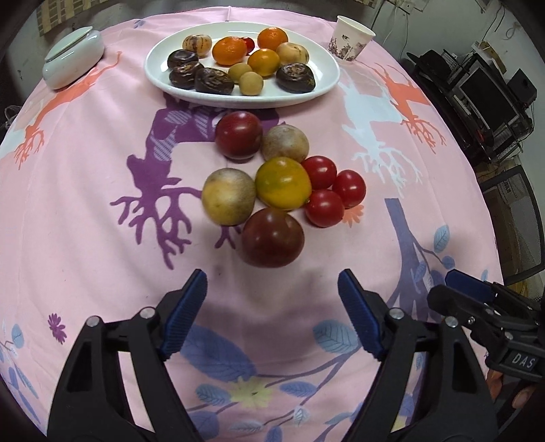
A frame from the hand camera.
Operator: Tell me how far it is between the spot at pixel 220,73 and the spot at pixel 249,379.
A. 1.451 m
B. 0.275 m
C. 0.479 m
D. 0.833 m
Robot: B.
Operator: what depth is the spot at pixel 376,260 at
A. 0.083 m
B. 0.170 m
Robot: B.
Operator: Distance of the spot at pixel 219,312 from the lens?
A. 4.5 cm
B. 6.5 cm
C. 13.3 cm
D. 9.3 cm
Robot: C.
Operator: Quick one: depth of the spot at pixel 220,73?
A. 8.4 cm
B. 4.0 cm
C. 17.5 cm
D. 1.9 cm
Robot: C.
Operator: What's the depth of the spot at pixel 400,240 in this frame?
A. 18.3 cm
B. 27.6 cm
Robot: A.
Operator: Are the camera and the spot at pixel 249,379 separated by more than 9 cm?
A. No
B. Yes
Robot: B.
